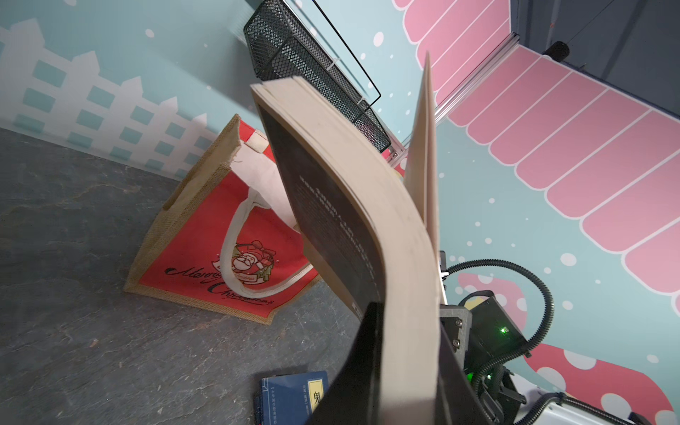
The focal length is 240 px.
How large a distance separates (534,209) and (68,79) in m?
1.058

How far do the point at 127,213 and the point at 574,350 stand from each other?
1020 millimetres

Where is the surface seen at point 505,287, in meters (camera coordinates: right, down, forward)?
(0.476, 0.217, 0.679)

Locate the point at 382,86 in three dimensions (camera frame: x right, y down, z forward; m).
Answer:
(0.126, -0.325, 0.686)

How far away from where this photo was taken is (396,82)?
70.6 cm

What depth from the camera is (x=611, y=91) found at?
63.7cm

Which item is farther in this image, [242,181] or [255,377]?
[255,377]

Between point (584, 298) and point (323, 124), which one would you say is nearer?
point (323, 124)

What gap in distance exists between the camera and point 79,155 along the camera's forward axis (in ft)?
1.357

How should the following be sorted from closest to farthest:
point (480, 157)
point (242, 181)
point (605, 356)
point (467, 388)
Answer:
point (467, 388) < point (242, 181) < point (605, 356) < point (480, 157)

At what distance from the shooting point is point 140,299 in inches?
14.13

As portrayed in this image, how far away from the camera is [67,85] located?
38.3cm

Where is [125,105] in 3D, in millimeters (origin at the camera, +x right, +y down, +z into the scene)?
(-396, -176, 441)

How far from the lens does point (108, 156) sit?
473 mm

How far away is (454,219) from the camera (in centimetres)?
79.7

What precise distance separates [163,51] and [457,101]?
859 mm

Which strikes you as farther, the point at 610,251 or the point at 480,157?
the point at 480,157

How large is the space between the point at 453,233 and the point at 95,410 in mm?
852

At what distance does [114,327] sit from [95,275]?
0.247 feet

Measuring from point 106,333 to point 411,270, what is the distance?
1.422 ft

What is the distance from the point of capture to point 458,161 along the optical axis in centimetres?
82.3

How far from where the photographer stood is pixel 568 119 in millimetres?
677

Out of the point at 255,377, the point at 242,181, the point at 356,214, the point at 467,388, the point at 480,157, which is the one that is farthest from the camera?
the point at 480,157
